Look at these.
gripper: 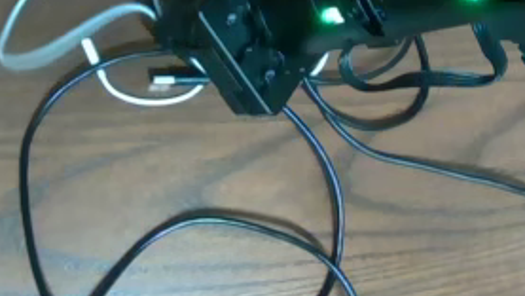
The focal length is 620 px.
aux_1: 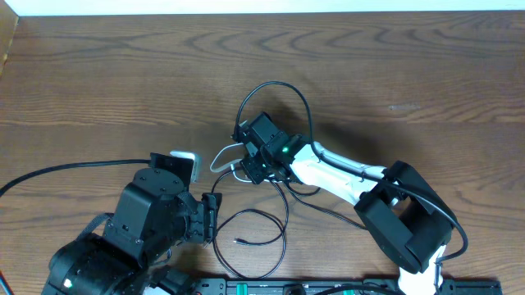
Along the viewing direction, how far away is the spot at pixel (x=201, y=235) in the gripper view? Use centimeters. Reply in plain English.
The distance between the camera and the spot at pixel (x=201, y=235) in the gripper view comes out to 37.3 centimetres.

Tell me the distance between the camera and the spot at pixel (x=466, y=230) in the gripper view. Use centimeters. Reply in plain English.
From where the picture was taken, the spot at pixel (x=466, y=230) in the gripper view is about 43.0 centimetres away.

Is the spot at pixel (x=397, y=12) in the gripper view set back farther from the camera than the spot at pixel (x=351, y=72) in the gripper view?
no

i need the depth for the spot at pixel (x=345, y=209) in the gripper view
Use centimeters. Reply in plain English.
By my estimate, the spot at pixel (x=345, y=209) in the gripper view is 40.5 centimetres from the camera.

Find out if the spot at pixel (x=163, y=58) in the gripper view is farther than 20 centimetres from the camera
yes

